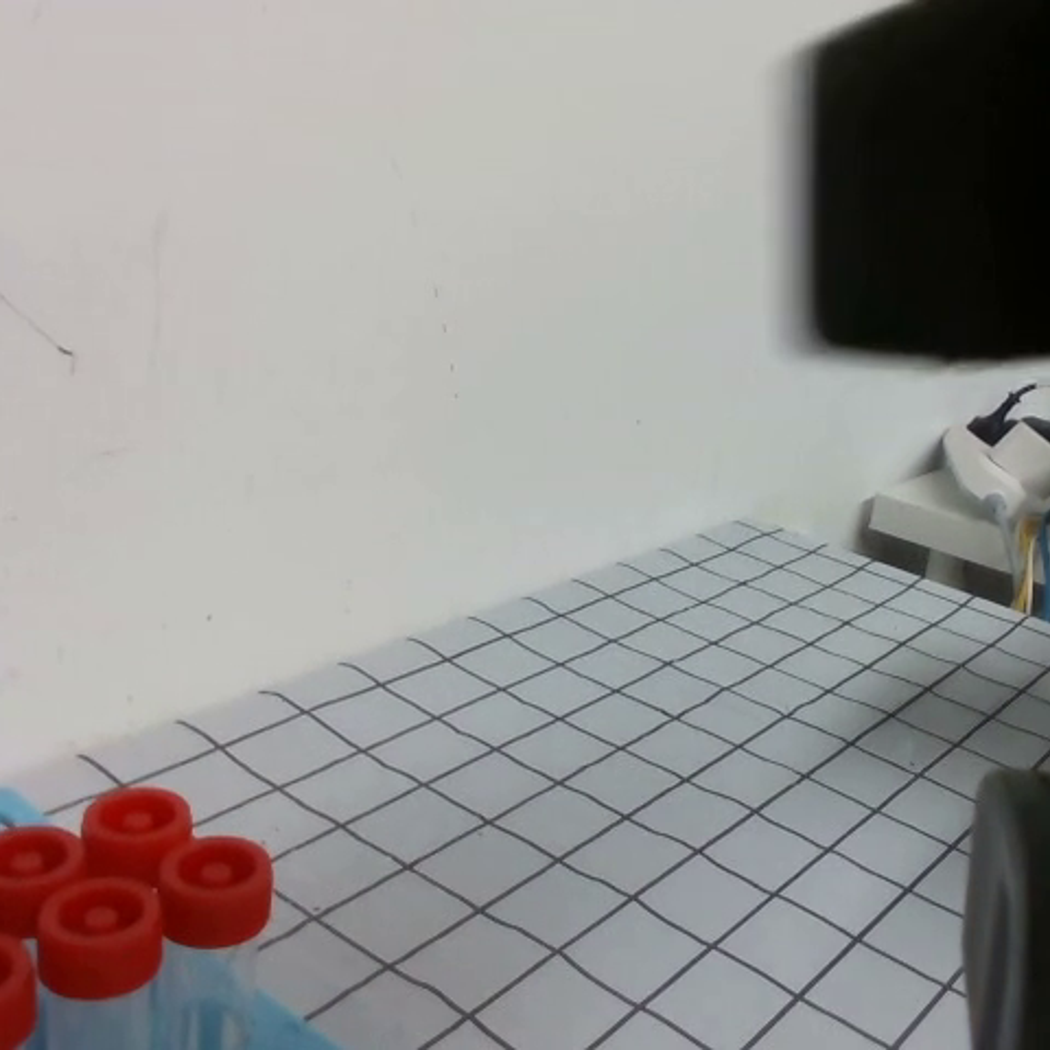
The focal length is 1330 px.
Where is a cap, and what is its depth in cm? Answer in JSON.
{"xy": [101, 928], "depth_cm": 32.6}
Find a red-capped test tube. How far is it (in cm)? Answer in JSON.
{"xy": [217, 880], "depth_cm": 35.2}
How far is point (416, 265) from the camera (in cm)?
67.2
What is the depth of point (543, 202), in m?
0.740
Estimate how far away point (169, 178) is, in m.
0.541
